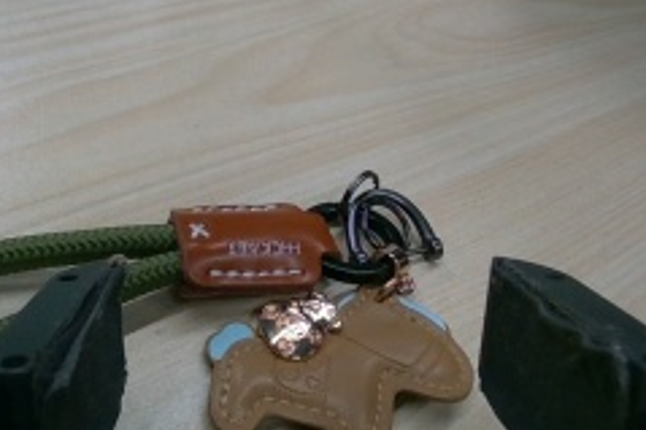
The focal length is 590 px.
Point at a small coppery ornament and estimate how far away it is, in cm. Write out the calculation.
Location: (293, 320)
Edges: (261, 336), (338, 319)
Size in pixels = sqrt((338 - 261)^2 + (336 - 319)^2) = 79 px
Actual size: about 1.8 cm
Distance = focal length * actual size / size in pixels = 590 * 1.8 / 79 = 13.4 cm
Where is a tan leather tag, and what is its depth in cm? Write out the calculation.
Location: (255, 247)
Edges: (183, 252), (335, 245)
Size in pixels = sqrt((335 - 183)^2 + (252 - 245)^2) = 152 px
Actual size: about 3.7 cm
Distance = focal length * actual size / size in pixels = 590 * 3.7 / 152 = 14.4 cm
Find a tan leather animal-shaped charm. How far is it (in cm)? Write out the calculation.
Location: (393, 355)
Edges: (211, 417), (459, 351)
Size in pixels = sqrt((459 - 211)^2 + (417 - 351)^2) = 257 px
Actual size: about 5.6 cm
Distance = focal length * actual size / size in pixels = 590 * 5.6 / 257 = 12.9 cm
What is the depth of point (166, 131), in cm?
16.9
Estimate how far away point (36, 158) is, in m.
0.15
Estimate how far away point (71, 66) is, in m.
0.18
